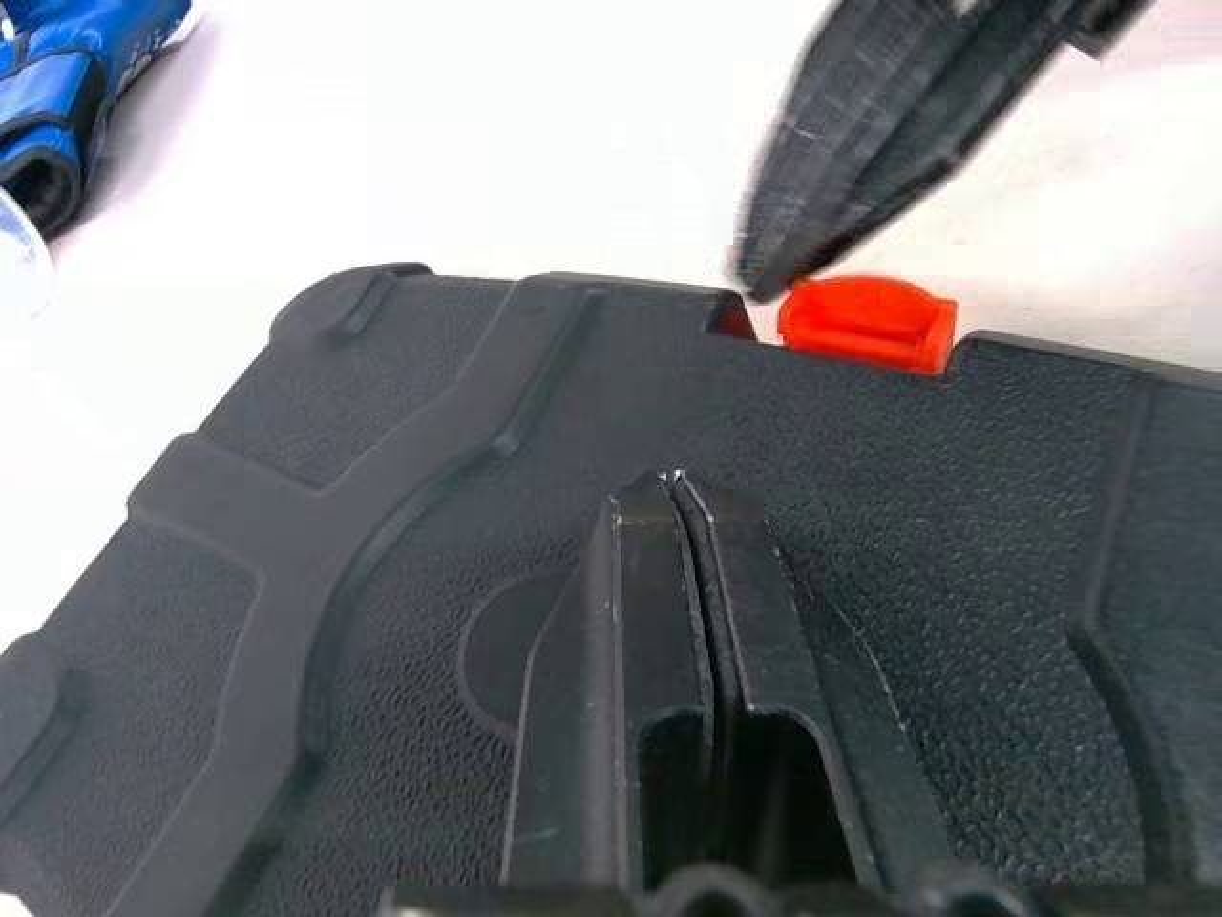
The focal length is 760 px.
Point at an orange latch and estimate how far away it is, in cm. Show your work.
Location: (867, 321)
Endpoints: (783, 303), (952, 334)
Size in the image = √((952 − 783)² + (334 − 303)²) = 172 px
Actual size ≈ 2.6 cm
Depth = focal length × actual size / size in the image = 760 × 2.6 / 172 = 11.5 cm
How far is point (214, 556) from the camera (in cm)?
13.2
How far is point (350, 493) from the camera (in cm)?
12.7
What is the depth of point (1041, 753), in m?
0.08
